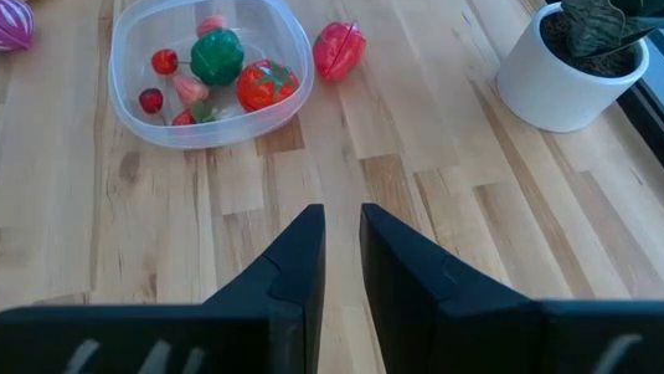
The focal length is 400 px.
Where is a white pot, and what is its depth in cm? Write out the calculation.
Pixel: (554, 95)
Endpoints: (520, 37), (613, 100)
Span in the image = sqrt((613 - 520)^2 + (100 - 37)^2) = 112 px
Actual span: about 9.4 cm
Distance from the camera = focal length * actual span / span in the image = 400 * 9.4 / 112 = 33.6 cm
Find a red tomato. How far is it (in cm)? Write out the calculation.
Pixel: (267, 86)
Endpoints: (237, 93), (292, 72)
Span in the image = sqrt((292 - 237)^2 + (93 - 72)^2) = 59 px
Actual span: about 5.0 cm
Distance from the camera = focal length * actual span / span in the image = 400 * 5.0 / 59 = 33.9 cm
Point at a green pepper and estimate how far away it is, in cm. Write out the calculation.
Pixel: (217, 51)
Endpoints: (217, 29), (217, 83)
Span in the image = 83 - 29 = 54 px
Actual span: about 5.0 cm
Distance from the camera = focal length * actual span / span in the image = 400 * 5.0 / 54 = 37.0 cm
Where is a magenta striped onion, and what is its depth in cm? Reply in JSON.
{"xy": [1, 20], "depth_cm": 38.4}
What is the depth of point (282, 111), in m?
0.338
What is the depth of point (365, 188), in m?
0.354
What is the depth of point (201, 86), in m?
0.371
